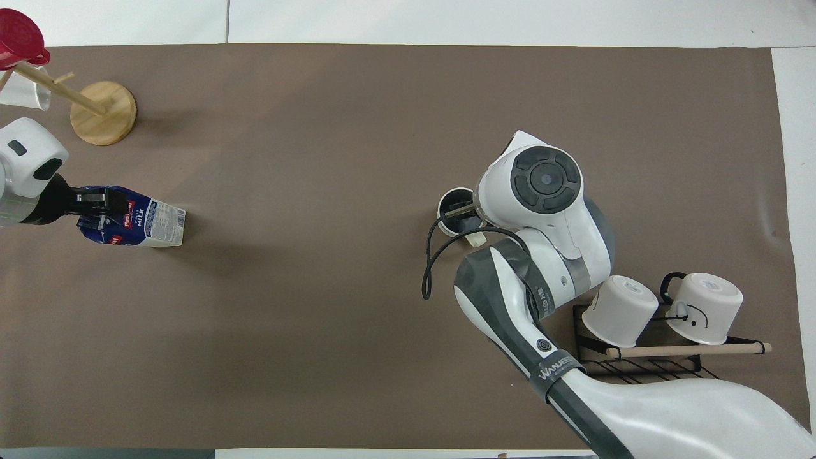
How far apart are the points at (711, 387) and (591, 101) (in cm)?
67.5
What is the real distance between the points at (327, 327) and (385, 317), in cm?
11.2
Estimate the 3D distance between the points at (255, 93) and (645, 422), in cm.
85.1
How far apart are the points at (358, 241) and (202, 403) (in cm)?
41.7
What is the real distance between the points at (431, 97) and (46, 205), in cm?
64.8
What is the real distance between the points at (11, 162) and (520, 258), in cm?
56.7
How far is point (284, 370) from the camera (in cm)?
83.1
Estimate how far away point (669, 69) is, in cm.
88.8
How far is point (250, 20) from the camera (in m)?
0.91
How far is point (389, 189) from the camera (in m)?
0.87
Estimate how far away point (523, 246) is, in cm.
46.9
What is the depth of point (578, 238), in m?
0.45
